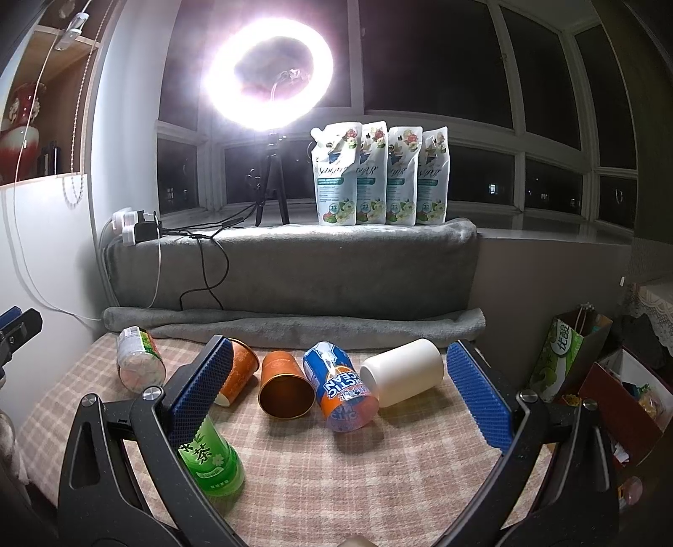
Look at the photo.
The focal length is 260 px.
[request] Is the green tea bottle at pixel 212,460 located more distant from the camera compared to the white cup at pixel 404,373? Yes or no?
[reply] no
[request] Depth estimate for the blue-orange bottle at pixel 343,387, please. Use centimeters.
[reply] It's roughly 26.8 centimeters from the lens.
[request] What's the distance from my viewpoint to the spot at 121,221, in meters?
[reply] The depth is 0.417 meters.
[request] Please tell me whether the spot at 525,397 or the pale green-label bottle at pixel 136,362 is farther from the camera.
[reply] It's the pale green-label bottle at pixel 136,362.
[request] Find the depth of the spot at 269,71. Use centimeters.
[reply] Around 44.5 centimeters.
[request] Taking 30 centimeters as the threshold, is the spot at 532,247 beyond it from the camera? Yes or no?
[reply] yes
